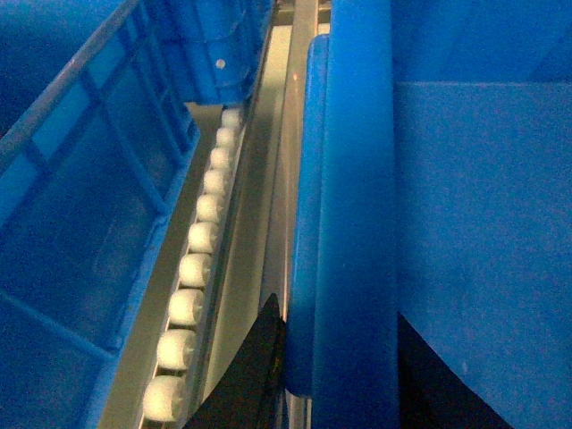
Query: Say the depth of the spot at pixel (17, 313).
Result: 182 mm
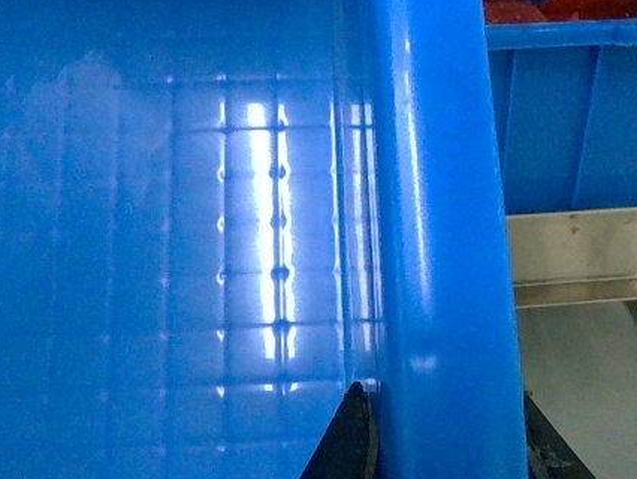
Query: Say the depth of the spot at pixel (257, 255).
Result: 237 mm
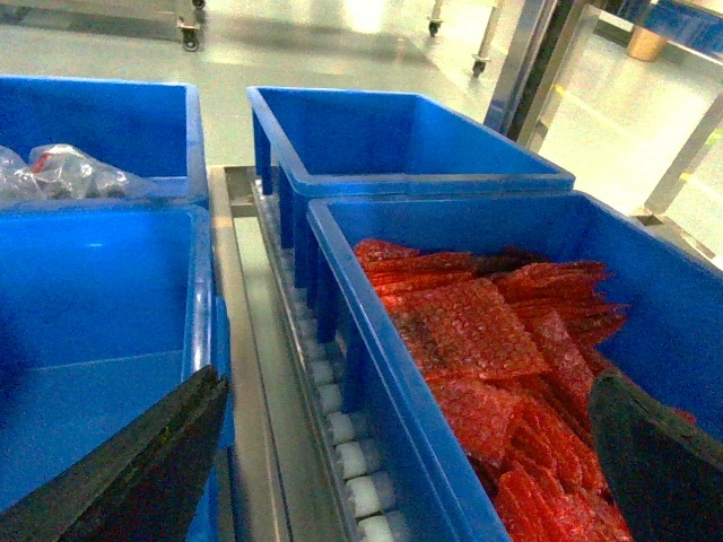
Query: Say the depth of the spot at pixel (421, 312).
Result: 429 mm
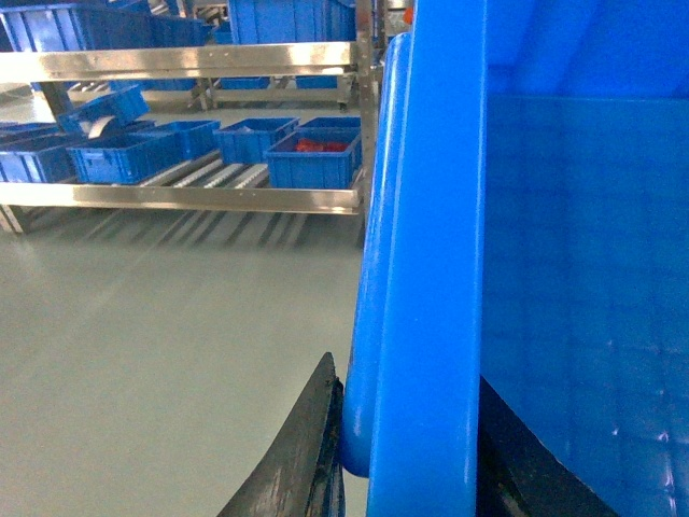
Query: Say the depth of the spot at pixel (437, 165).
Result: 76 mm
